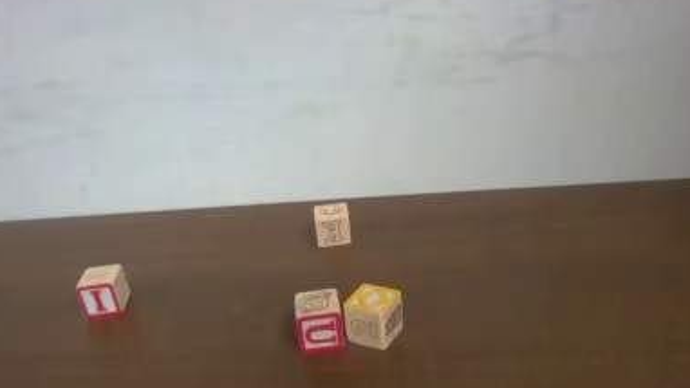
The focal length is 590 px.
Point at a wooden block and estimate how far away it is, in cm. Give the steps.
Position in the image: (374, 307)
Opposite edges: (373, 286), (373, 347)
Apparent span = 347 - 286 = 61 px
Actual span ≈ 4.2 cm
Depth = focal length * actual span / apparent span = 590 * 4.2 / 61 = 40.6 cm
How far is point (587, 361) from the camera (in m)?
0.367
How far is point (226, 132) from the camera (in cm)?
60.4
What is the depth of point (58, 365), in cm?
41.9
